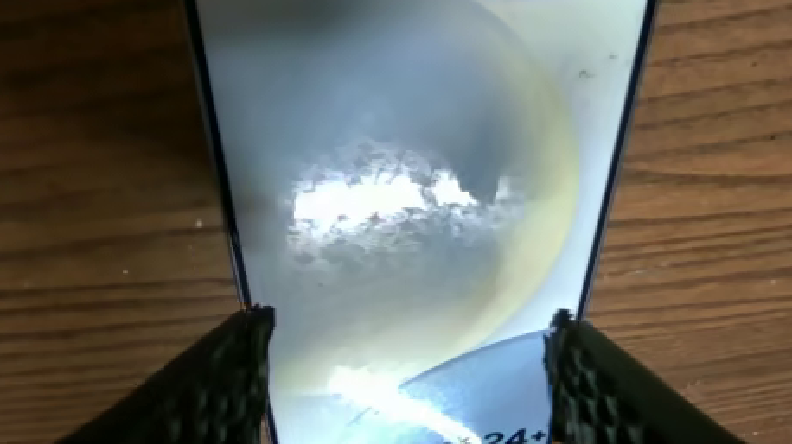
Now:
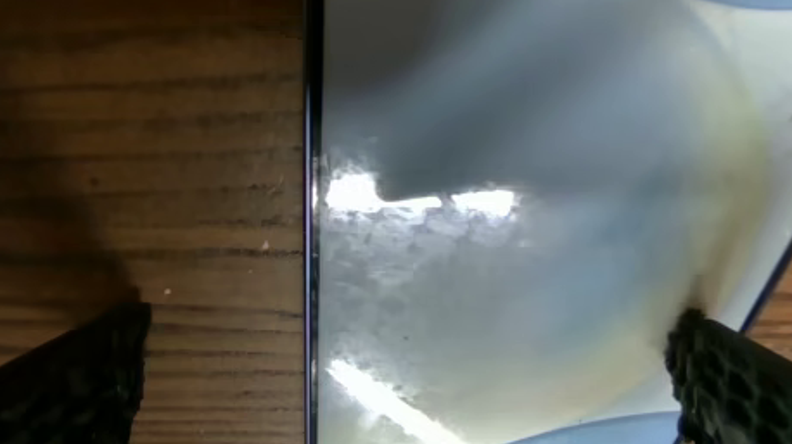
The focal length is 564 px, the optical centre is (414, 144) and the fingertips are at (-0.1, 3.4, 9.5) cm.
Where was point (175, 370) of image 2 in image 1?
[142, 339]
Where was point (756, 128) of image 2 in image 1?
[552, 87]
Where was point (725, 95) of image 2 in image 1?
[521, 64]
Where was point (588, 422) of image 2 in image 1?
[492, 343]
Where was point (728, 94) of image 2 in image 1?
[524, 63]
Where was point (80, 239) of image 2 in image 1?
[46, 235]
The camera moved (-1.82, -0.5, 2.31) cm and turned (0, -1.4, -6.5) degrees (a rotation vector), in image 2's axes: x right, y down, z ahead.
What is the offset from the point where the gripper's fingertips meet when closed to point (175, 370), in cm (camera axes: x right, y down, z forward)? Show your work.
Same point in image 1: (142, 339)
Lens distortion: small
Without the rotation = (142, 339) rotated by (0, 1.4, 6.5) degrees = (139, 306)
Parallax in y = 306 - 370 = -64 px
Pixels from centre = 306 - 144 = 162 px
Depth = (focal length × move down - pixels from centre × move ahead) / parallax = (564 × (-0.5) - 162 × 2.31) / (-64) = (-282 - 374.22) / (-64) = -656.22 / (-64) = 10.3 cm
Right of the camera = (x - centre x) × depth / focal length = (175 - 414) × 10.3 / 564 = -4.4 cm
Down from the camera = (y - centre y) × depth / focal length = (370 - 144) × 10.3 / 564 = 4.1 cm
From the fingertips = (right, down, depth) - fingertips = (-4.4, 4.1, 10.3) - (-0.1, 3.4, 9.5) = (-4.3, 0.7, 0.8) cm
Between the fingers? maybe
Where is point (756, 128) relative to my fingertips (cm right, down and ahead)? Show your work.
Same point in image 1: (552, 87)
Lens distortion: small
Without the rotation = (552, 87) rotated by (0, 1.4, 6.5) degrees = (572, 104)
Parallax in x = 572 - 756 = -184 px
Pixels from centre = 572 - 414 = 158 px
Depth = (focal length × move right - pixels from centre × move ahead) / parallax = (564 × (-1.82) - 158 × 2.31) / (-184) = (-1026.48 - 364.98) / (-184) = -1391.46 / (-184) = 7.6 cm
Right of the camera = (x - centre x) × depth / focal length = (756 - 414) × 7.6 / 564 = 4.6 cm
Down from the camera = (y - centre y) × depth / focal length = (128 - 144) × 7.6 / 564 = -0.2 cm
From the fingertips = (right, down, depth) - fingertips = (4.6, -0.2, 7.6) - (-0.1, 3.4, 9.5) = (4.7, -3.6, -1.9) cm
Between the fingers? no
